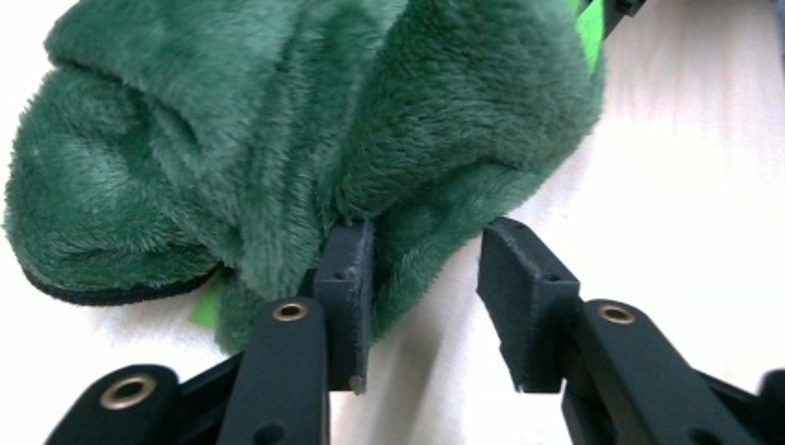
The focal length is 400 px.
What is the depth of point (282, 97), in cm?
10.6
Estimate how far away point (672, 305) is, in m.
0.141
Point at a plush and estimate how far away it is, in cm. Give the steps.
Location: (306, 139)
Endpoints: (12, 176), (548, 176)
Size in the image = 548 − 12 = 536 px
Real size ≈ 13.3 cm
Distance = focal length × real size ÷ size in the image = 400 × 13.3 ÷ 536 = 9.9 cm
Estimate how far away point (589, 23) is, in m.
0.113
